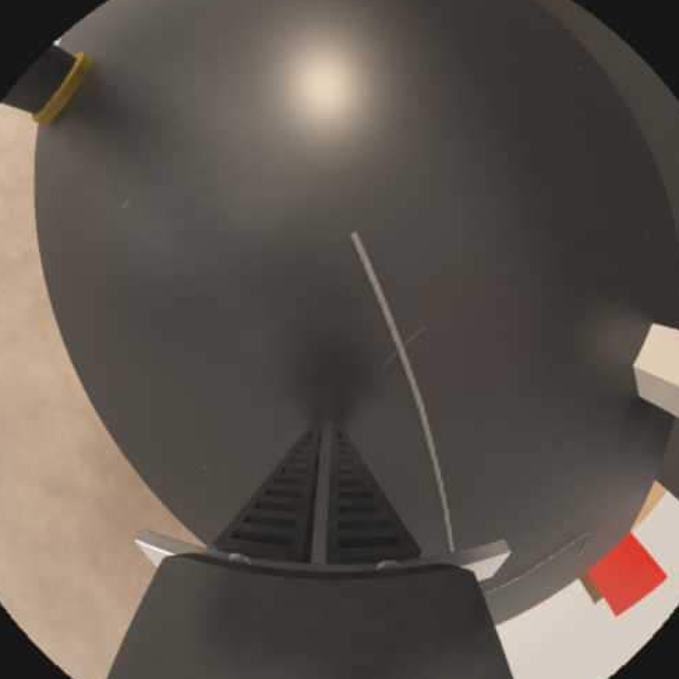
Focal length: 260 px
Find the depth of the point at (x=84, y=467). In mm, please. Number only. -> 227
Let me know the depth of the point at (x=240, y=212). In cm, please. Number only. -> 10.8
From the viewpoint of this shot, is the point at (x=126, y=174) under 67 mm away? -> Nope
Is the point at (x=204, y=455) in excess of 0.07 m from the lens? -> Yep
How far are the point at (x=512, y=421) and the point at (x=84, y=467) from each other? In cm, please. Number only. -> 52.2
